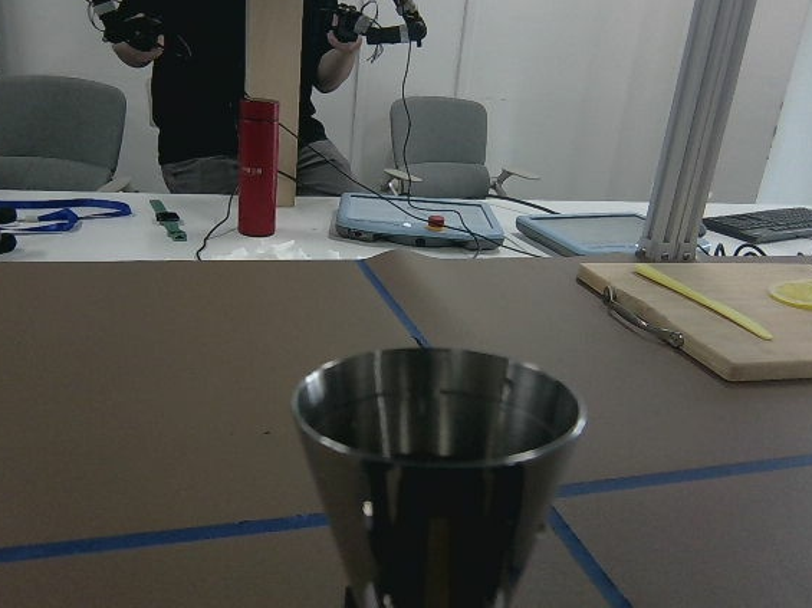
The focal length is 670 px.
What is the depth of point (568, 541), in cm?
35.0
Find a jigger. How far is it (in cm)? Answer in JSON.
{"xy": [439, 464], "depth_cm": 16.5}
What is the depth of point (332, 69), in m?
1.646
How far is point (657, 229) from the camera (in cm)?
80.4
